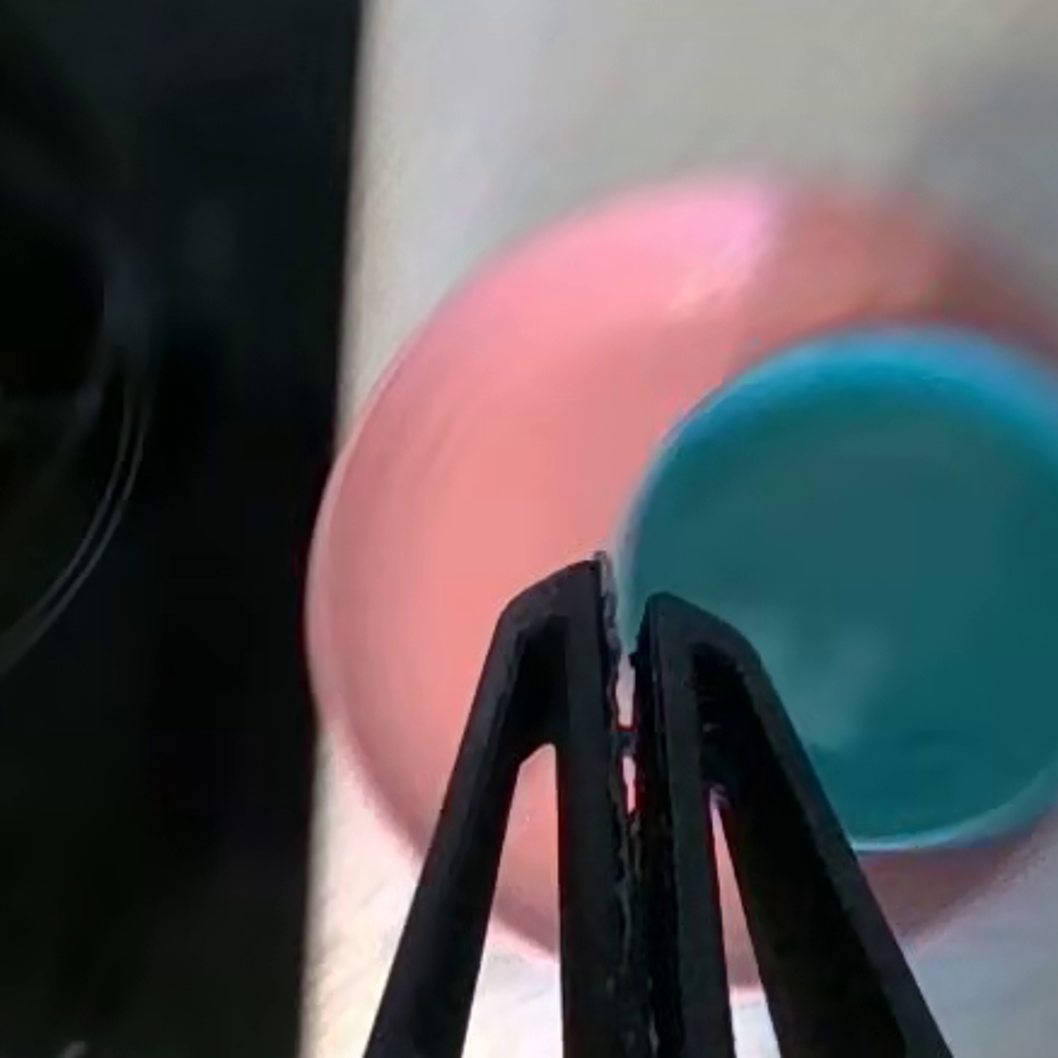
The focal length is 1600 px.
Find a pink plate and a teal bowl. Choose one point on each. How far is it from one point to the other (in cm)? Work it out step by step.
Pink plate: at (704, 271), depth ≈ 41.4 cm
Teal bowl: at (897, 496), depth ≈ 37.6 cm
Offset in the image plane ≈ 7.5 cm
Depth offset = 41.4 - 37.6 = 3.8 cm
Total distance = sqrt(offset in the image plane^2 + depth offset^2) = sqrt(7.5^2 + 3.8^2) = 8.4 cm
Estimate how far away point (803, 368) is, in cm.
35.4
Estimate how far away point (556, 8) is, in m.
0.459
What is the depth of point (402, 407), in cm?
41.6
